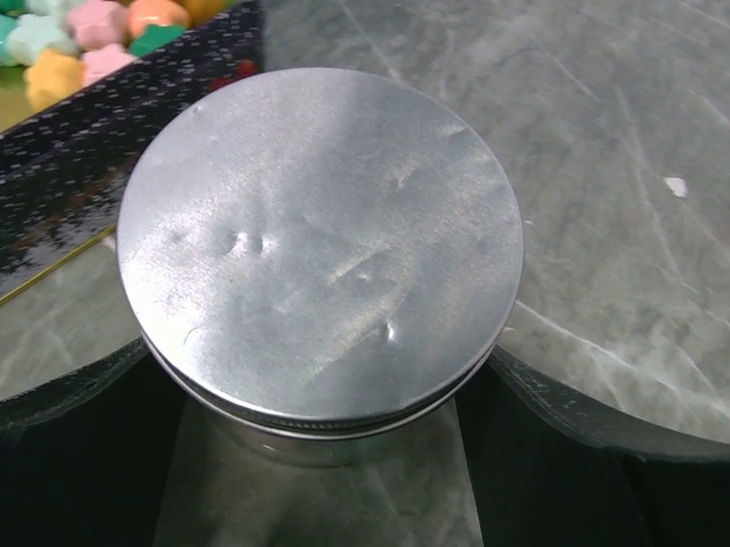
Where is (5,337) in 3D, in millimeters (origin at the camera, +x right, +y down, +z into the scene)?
(-112, 20, 147)

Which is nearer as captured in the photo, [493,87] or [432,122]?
[432,122]

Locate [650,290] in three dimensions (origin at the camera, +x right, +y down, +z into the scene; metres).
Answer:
(0.103, 0.006, 0.181)

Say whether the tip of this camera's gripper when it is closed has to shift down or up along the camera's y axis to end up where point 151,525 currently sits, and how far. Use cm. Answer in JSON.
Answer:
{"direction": "down", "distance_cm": 4.2}

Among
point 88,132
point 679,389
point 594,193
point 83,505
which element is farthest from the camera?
point 594,193

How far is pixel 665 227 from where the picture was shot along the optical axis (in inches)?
7.66

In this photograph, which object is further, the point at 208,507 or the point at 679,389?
the point at 679,389

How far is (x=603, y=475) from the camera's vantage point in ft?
0.218

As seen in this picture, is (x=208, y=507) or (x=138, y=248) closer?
(x=138, y=248)

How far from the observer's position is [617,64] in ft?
0.769

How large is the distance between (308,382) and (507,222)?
0.051 metres

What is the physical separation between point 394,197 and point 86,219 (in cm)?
10.9

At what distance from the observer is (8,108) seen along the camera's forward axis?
18.0 centimetres

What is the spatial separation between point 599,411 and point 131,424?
9.2cm

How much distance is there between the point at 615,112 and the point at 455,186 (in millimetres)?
156

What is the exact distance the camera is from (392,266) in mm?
95

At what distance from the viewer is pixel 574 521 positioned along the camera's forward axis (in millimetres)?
75

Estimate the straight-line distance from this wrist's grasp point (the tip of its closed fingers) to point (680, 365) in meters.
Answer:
0.121

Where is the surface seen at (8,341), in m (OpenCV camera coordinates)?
(-0.111, 0.021, 0.147)

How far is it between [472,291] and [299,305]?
3.3cm

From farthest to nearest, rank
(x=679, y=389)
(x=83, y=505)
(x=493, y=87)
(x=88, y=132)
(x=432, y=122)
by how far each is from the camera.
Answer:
1. (x=493, y=87)
2. (x=679, y=389)
3. (x=88, y=132)
4. (x=432, y=122)
5. (x=83, y=505)

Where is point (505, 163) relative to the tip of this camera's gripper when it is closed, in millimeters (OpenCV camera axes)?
(69, -63, 51)

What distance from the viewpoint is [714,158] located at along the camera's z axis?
0.702 ft

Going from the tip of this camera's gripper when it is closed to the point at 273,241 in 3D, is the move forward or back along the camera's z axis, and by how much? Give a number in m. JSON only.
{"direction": "back", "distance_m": 0.054}

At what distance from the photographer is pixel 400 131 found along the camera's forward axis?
109mm

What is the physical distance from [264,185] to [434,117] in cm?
4.1

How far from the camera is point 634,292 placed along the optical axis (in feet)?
0.590
